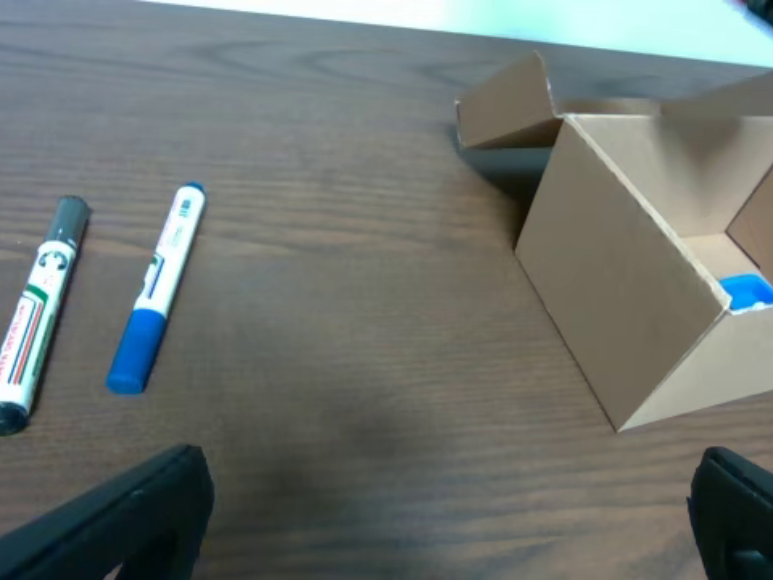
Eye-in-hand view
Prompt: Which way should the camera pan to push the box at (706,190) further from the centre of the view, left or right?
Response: left

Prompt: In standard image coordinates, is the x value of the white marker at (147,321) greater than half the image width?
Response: no

